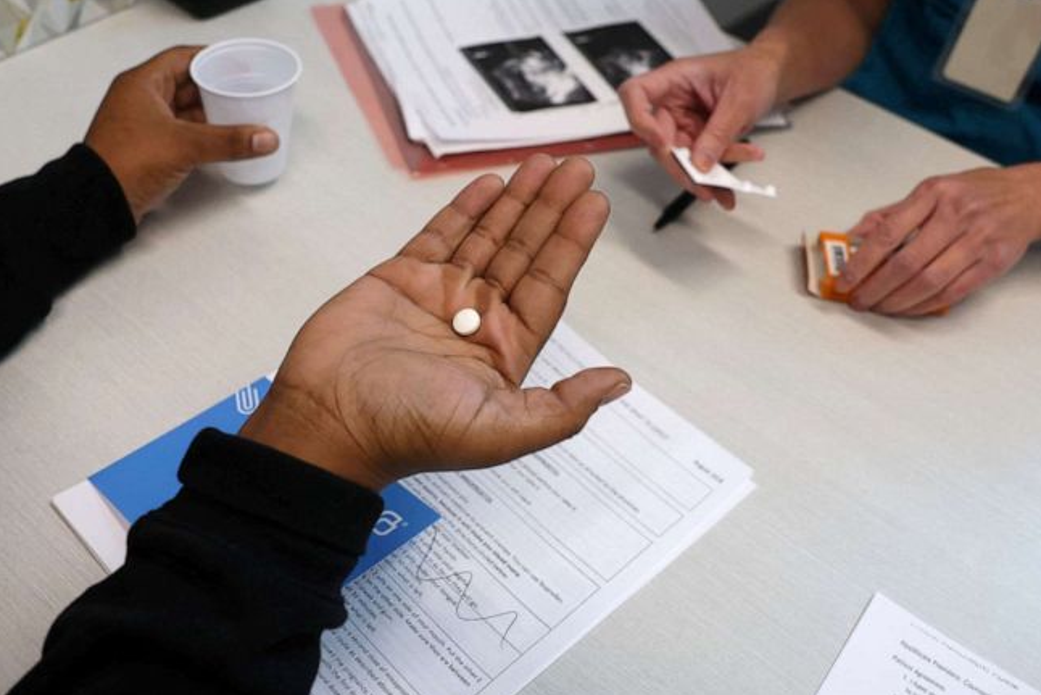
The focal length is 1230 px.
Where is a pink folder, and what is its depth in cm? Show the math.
Pixel: (395, 128)
Opposite edges: (311, 15), (640, 144)
Apparent size = √((640 - 311)² + (144 - 15)²) = 353 px
Actual size ≈ 23.2 cm
Distance = focal length · actual size / apparent size = 1230 · 23.2 / 353 = 80.8 cm
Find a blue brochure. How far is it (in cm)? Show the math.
Pixel: (228, 416)
Opposite edges: (108, 465), (437, 520)
Apparent size = √((437 - 108)² + (520 - 465)²) = 334 px
Actual size ≈ 15.6 cm
Distance = focal length · actual size / apparent size = 1230 · 15.6 / 334 = 57.4 cm
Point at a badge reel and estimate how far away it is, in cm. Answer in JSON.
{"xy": [1017, 5], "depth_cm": 80.6}
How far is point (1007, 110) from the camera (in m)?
0.86
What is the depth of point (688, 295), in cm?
69.3
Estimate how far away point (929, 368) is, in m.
0.67
